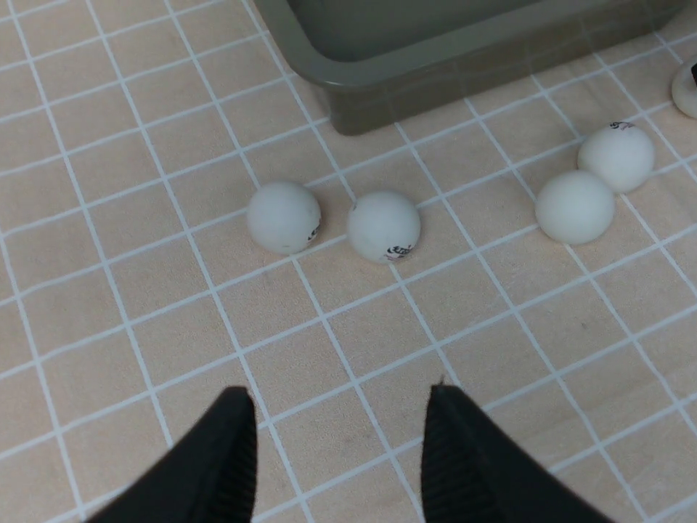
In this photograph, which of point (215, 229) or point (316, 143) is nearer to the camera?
point (215, 229)

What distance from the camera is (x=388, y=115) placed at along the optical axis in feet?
1.273

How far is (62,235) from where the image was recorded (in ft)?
1.196

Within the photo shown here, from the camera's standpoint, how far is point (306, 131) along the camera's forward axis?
40.4 centimetres

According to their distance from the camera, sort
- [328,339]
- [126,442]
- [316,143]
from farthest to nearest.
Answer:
[316,143]
[328,339]
[126,442]

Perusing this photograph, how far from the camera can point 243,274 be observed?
1.181ft

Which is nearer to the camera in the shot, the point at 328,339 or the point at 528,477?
the point at 528,477

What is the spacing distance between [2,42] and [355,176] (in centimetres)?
24.8

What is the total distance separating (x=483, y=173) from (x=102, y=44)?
25.9cm

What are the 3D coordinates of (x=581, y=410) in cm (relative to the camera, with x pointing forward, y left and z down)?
(33.6, -11.8, 7.5)

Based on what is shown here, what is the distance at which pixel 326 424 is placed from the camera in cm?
32.6

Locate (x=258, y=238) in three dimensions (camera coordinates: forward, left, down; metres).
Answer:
(0.346, 0.048, -0.012)

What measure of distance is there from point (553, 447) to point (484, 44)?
20.0cm

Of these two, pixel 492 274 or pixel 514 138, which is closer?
pixel 492 274

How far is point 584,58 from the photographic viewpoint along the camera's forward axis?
1.441 ft

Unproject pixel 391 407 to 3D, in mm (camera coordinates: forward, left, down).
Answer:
(332, -22, 74)

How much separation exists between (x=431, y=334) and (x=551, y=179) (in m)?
0.108

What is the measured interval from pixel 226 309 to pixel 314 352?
5.3cm

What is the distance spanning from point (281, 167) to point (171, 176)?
0.213 feet

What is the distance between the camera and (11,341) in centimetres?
33.7

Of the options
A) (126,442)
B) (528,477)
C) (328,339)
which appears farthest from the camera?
(328,339)

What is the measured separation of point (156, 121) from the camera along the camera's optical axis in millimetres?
402

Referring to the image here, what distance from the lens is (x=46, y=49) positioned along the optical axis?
0.423 metres
